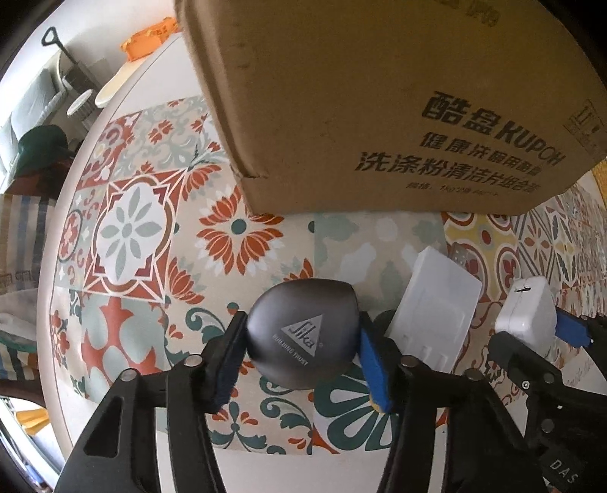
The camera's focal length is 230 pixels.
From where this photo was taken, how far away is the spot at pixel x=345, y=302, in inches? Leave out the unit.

4.2

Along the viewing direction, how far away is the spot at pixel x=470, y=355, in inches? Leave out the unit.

4.6

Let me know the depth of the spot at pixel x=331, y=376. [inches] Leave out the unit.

4.0

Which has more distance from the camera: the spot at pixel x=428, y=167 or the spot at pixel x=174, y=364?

spot at pixel x=174, y=364

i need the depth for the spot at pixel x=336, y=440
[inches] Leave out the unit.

4.2

